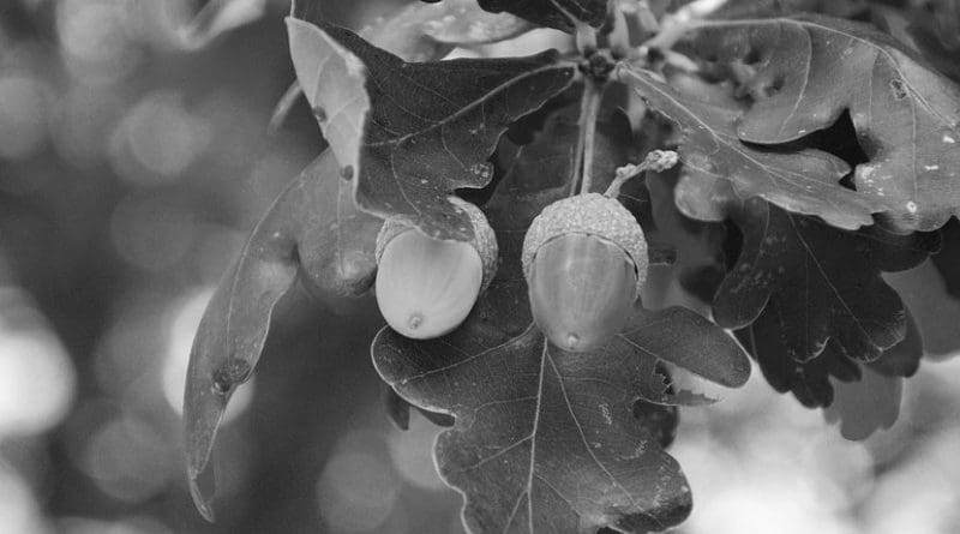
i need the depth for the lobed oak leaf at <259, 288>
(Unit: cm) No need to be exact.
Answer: around 28 cm
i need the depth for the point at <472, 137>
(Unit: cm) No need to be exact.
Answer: around 27 cm
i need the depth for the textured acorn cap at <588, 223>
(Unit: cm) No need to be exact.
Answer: around 25 cm
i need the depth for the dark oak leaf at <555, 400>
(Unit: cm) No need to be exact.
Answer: around 27 cm
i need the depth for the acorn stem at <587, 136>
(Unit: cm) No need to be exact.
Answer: around 28 cm
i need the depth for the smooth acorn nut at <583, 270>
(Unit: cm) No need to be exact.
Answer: around 25 cm
